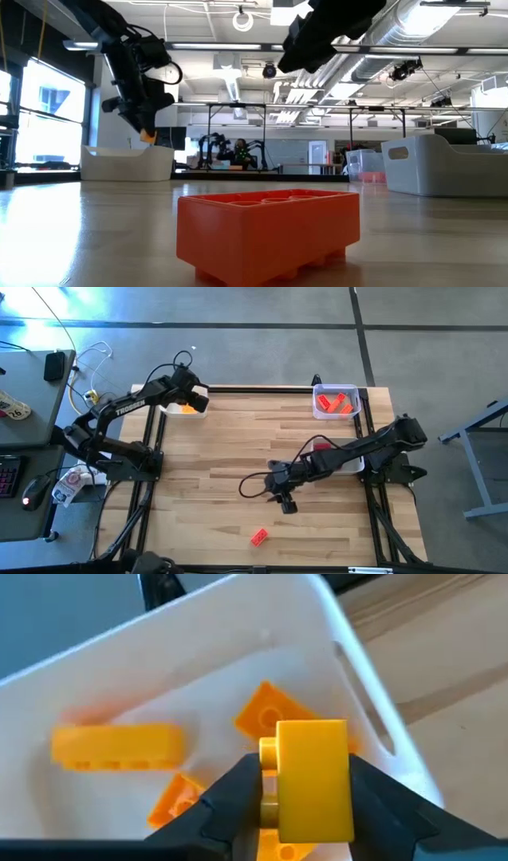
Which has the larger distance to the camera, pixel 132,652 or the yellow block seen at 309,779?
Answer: From the camera's viewpoint, the farther of pixel 132,652 and the yellow block seen at 309,779 is pixel 132,652.
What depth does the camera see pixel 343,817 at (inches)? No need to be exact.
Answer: Along the camera's viewing axis, pixel 343,817 is 3 inches out.
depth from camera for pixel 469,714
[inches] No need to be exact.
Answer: The distance from the camera to pixel 469,714 is 8 inches.
